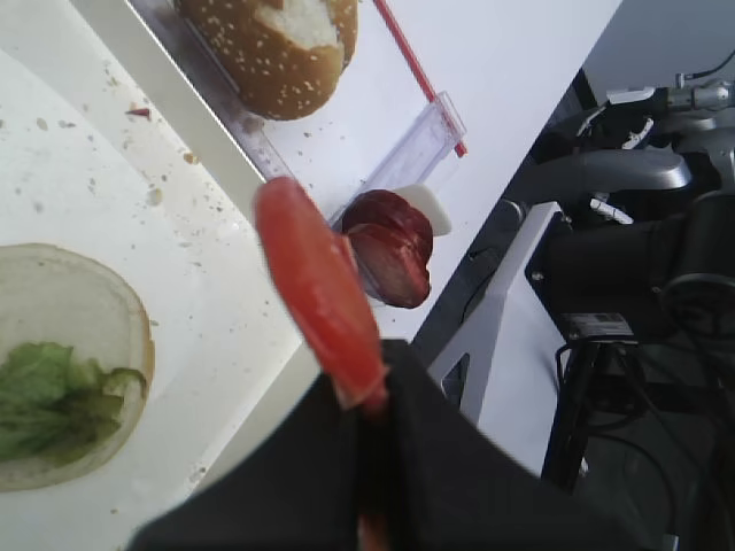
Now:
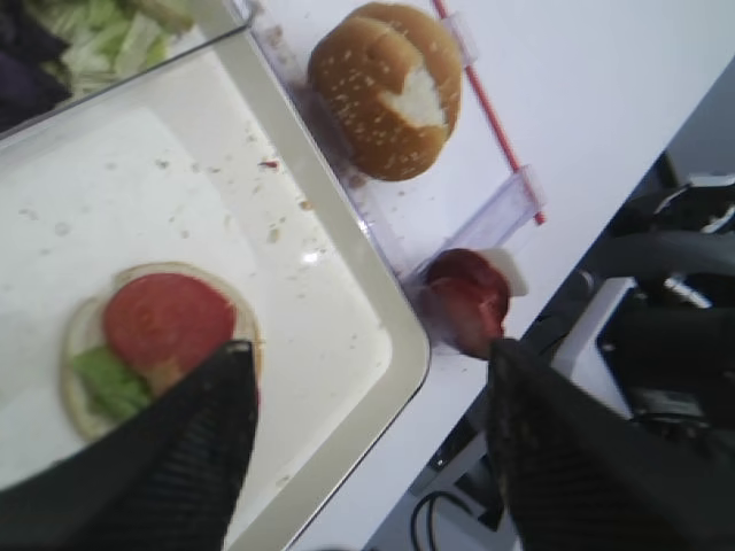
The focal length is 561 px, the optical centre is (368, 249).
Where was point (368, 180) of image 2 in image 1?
[264, 122]
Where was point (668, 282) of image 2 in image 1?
[593, 203]
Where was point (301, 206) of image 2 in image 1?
[185, 159]
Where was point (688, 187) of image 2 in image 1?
[607, 105]
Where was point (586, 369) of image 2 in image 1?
[517, 301]
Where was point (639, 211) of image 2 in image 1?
[561, 135]
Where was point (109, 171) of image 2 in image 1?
out of view
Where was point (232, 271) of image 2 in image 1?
[107, 244]
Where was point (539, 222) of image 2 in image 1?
[460, 153]
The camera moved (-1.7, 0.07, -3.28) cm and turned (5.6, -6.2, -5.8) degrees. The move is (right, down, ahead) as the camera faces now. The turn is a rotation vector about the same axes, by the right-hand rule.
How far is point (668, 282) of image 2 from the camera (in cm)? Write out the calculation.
Match in image 1: (593, 203)
Lens distortion: small
Corrected for the turn = (593, 203) rotated by (-5.6, 6.2, 5.8) degrees = (667, 284)
Disparity in y = 284 - 282 = 2 px, too small to triangulate
Estimated depth ≈ 100.3 cm
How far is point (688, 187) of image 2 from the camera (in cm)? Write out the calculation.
Match in image 1: (607, 105)
Lens distortion: small
Corrected for the turn = (607, 105) rotated by (-5.6, 6.2, 5.8) degrees = (688, 185)
Disparity in y = 185 - 187 = -2 px, too small to triangulate
Estimated depth ≈ 110.1 cm
